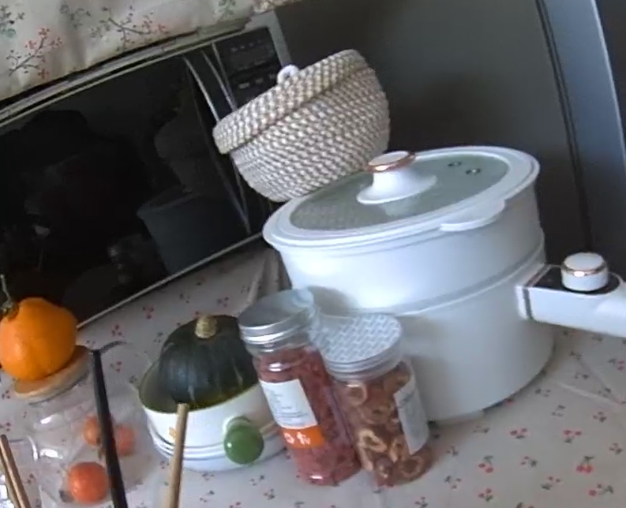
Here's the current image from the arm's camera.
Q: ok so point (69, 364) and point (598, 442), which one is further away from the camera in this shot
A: Point (69, 364) is the farther one.
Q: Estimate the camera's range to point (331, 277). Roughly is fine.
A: 43 centimeters from the camera.
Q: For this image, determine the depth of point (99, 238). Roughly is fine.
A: Somewhere near 63 centimeters.
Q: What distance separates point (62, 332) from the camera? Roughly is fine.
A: 49 centimeters from the camera.
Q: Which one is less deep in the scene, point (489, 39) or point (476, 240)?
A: I'd say point (476, 240).
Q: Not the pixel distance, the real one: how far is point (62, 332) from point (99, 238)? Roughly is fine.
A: Roughly 16 centimeters.
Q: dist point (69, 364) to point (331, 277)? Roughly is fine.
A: Looks like 26 centimeters.
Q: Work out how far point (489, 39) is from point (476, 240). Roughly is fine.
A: Around 37 centimeters, point to point.
